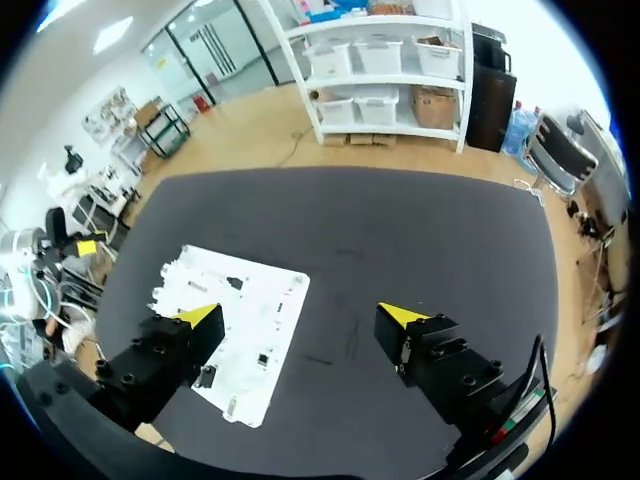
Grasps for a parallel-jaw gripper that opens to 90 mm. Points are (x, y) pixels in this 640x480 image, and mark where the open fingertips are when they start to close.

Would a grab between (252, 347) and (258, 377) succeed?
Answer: No

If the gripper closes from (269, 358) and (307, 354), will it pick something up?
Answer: No

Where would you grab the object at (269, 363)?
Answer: [[267, 345], [272, 376]]

